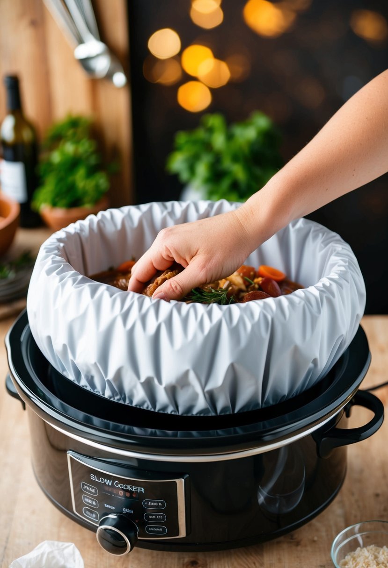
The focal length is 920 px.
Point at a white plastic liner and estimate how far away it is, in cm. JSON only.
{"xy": [191, 332], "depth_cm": 92.8}
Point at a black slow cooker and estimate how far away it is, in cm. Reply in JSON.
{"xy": [187, 457], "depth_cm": 94.4}
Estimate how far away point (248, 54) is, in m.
1.93
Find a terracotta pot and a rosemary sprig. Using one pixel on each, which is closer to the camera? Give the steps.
Terracotta pot: at (70, 213), depth ≈ 175.0 cm
Rosemary sprig: at (210, 296), depth ≈ 104.1 cm
Depths: 104.1 < 175.0
Closer to the camera: rosemary sprig
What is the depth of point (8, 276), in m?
1.58
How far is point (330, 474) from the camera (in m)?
1.08
